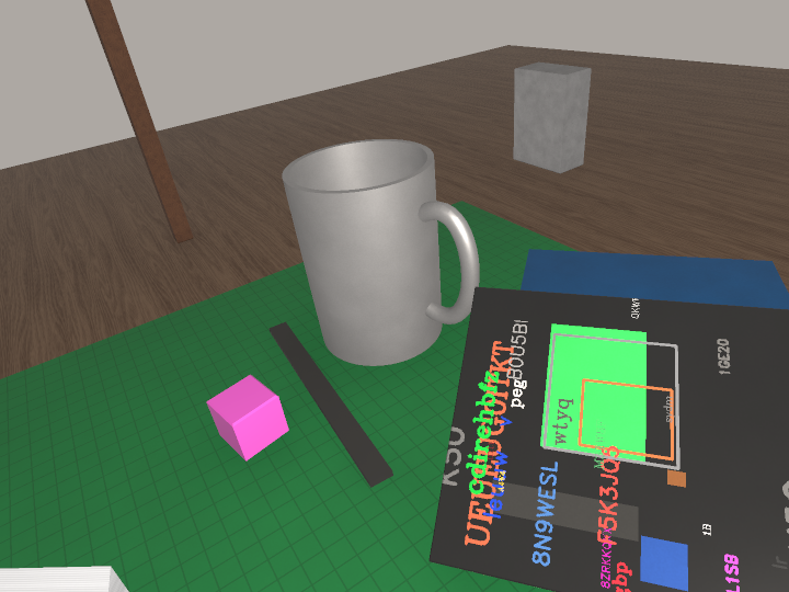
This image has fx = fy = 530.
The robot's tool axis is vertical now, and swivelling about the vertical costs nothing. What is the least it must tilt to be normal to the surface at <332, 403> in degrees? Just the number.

0

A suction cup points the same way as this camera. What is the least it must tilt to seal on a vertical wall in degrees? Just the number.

33

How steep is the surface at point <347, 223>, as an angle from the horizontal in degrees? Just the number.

89

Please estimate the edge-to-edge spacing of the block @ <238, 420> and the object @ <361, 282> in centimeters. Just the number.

5.6

